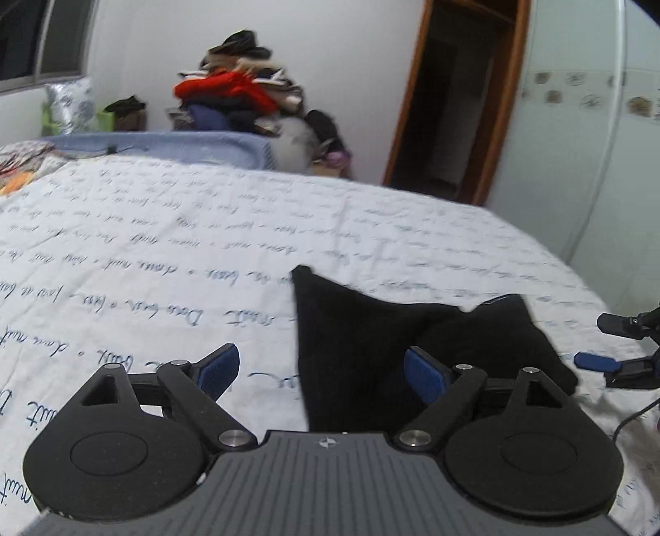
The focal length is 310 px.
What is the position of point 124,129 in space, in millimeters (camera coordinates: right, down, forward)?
(-1750, -1321, 2055)

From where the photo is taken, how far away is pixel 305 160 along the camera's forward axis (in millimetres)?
2088

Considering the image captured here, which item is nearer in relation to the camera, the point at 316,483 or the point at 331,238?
the point at 316,483

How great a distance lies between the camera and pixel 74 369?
178mm

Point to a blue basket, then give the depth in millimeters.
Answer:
[165,146], 1024 millimeters

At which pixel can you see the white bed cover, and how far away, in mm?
[165,248], 347 mm

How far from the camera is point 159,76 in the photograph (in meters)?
2.084

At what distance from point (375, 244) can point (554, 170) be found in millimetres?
1063

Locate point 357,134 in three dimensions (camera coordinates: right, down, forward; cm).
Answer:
(29.6, -125.9, 245.6)

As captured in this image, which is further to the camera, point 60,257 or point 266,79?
point 266,79

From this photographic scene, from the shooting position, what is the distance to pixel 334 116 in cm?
237.0

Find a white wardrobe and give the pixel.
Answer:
(578,144)

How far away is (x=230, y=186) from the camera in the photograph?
57.9cm

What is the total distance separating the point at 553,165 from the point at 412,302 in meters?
1.147

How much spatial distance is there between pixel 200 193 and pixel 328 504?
573 mm

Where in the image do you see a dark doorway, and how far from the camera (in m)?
(454, 103), 3.181 m

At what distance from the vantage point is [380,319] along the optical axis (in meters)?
0.290

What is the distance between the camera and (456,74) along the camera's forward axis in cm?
288.6

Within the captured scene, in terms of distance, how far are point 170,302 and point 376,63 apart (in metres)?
2.679

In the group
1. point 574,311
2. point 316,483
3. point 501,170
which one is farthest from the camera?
point 501,170

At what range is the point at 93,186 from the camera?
0.485 meters
